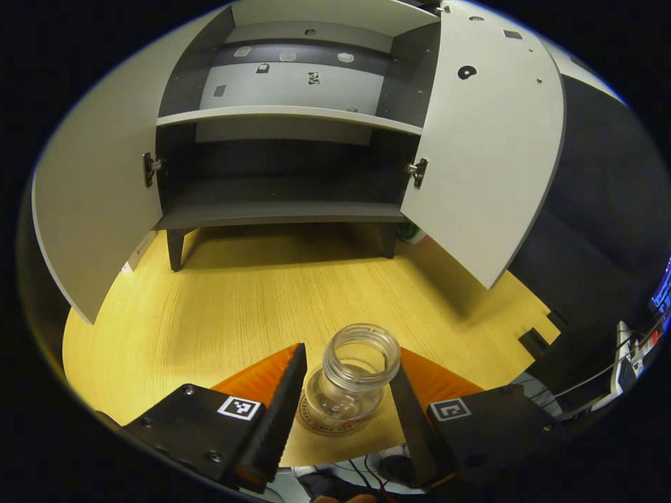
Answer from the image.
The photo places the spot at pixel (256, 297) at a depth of 34.3 cm.
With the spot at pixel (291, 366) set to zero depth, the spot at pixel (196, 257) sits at 29.6 cm.
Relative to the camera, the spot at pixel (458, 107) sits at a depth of 23.2 cm.
